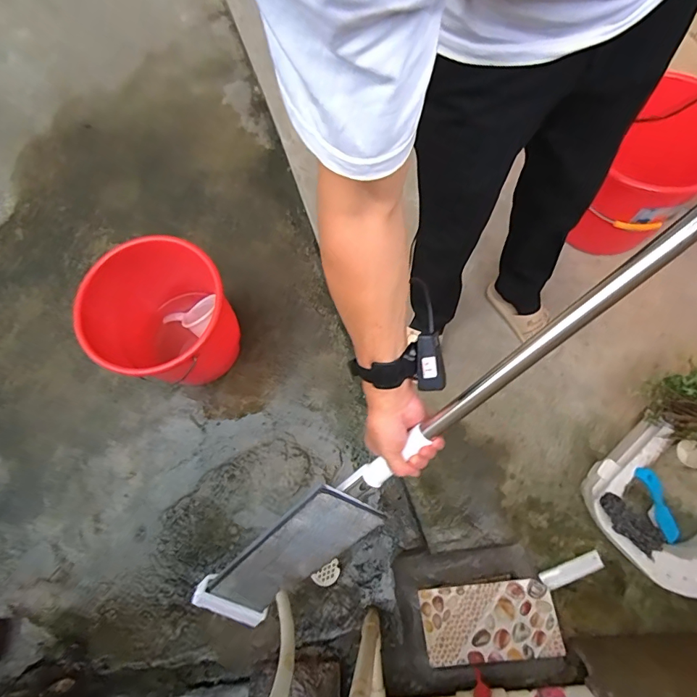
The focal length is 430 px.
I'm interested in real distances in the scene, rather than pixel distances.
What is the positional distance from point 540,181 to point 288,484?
38.96 inches

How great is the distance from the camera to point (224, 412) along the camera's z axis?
1.33 meters

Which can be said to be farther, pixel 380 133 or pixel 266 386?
pixel 266 386

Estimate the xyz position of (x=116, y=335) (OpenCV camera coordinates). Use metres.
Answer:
(-0.654, -0.038, 1.213)

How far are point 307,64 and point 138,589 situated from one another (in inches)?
53.68

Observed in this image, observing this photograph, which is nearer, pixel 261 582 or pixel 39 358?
pixel 261 582

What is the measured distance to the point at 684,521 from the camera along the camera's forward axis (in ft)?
3.47

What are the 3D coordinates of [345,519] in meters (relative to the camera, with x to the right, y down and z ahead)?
(-0.004, 0.251, 0.633)

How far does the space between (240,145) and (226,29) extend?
0.72 m

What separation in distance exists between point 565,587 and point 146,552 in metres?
1.12

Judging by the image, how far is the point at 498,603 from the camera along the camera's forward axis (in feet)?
3.33

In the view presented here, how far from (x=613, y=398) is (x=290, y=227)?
1.14m

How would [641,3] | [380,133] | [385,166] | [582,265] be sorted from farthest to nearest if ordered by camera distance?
[582,265] → [641,3] → [385,166] → [380,133]

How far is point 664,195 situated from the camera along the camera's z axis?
103.1 centimetres

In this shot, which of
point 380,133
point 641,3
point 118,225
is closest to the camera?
point 380,133

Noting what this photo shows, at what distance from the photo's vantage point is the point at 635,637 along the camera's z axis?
0.97 meters

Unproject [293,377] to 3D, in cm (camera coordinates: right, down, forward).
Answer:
(-17.1, 9.2, 134.6)

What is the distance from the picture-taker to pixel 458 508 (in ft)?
3.63

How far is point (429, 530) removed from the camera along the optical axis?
42.91 inches

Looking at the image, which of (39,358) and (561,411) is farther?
(39,358)

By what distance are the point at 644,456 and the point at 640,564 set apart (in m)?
0.23

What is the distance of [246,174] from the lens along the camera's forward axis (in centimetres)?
160.5

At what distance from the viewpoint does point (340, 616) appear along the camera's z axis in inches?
44.69
